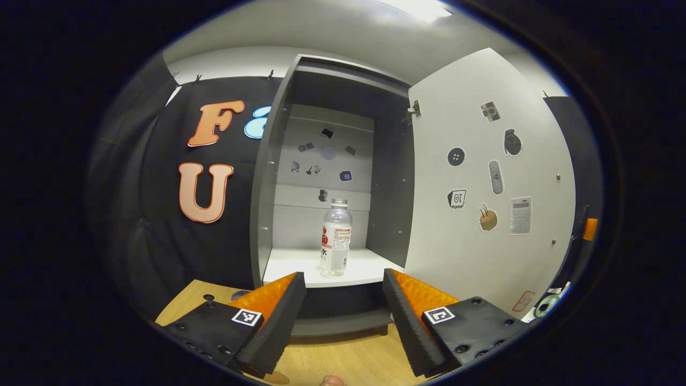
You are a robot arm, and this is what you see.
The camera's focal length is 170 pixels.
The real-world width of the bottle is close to 61 mm.
